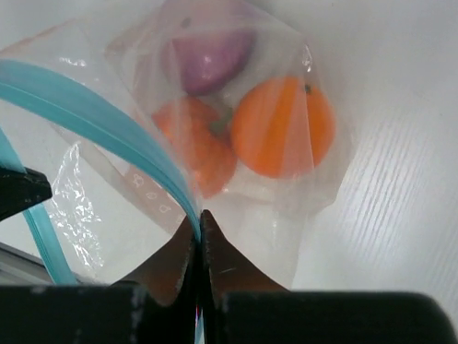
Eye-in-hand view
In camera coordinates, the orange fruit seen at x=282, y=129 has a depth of 0.29 m.
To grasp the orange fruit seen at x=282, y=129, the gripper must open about 0.08 m.
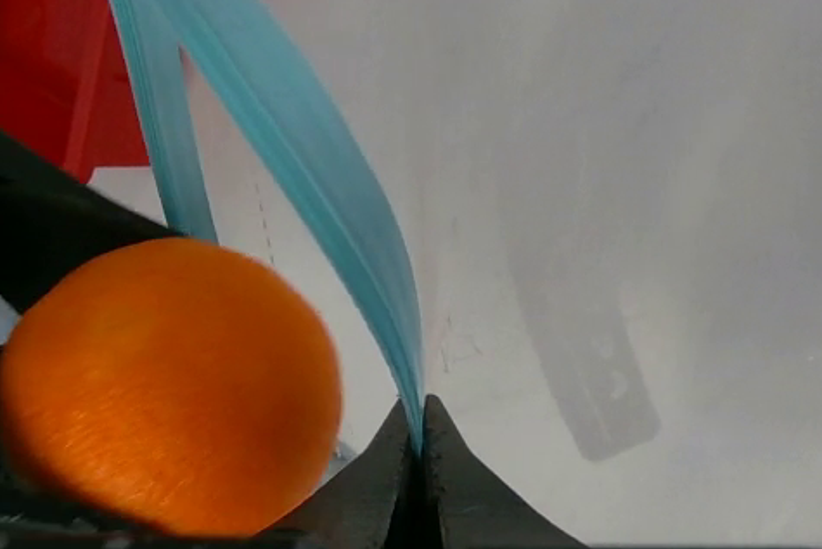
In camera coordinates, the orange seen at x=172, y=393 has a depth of 0.14 m.
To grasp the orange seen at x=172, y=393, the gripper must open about 0.07 m.
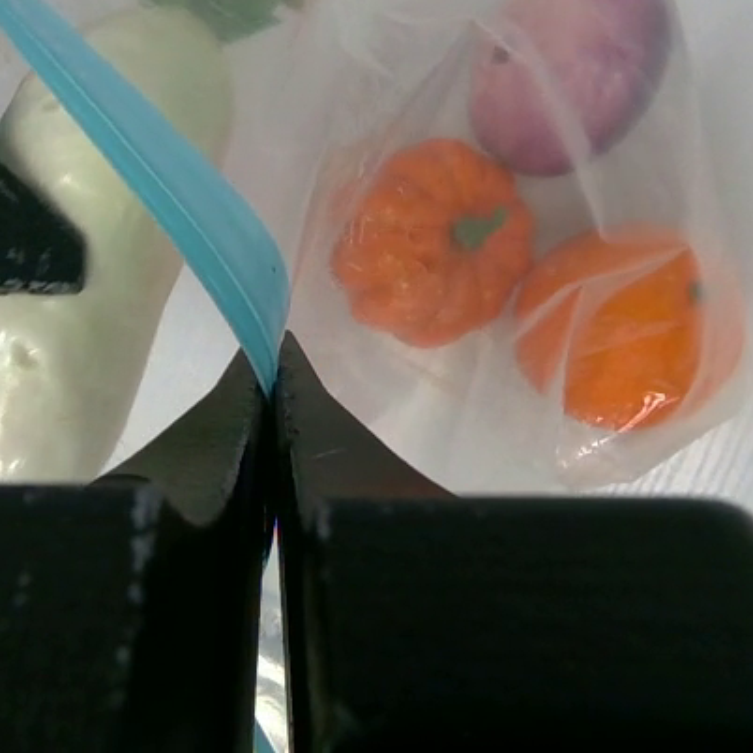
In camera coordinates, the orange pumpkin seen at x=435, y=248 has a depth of 0.30 m.
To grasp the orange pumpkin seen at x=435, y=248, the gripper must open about 0.07 m.
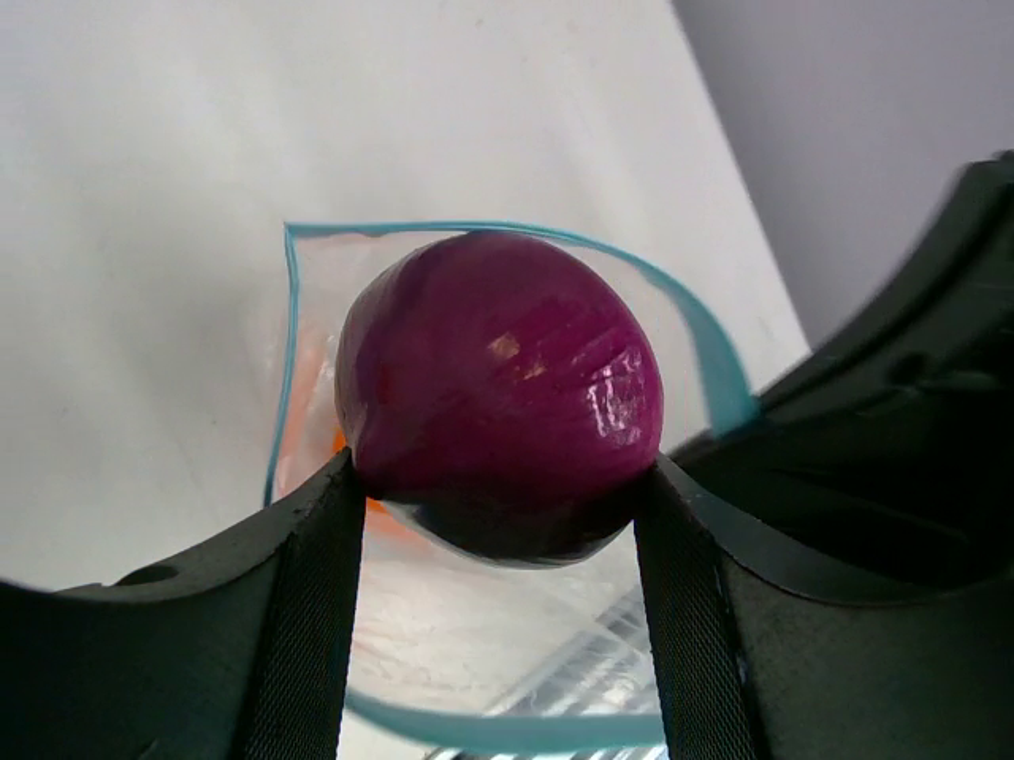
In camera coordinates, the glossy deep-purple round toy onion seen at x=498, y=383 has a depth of 0.11 m.
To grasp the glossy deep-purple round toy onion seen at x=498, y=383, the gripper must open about 0.07 m.
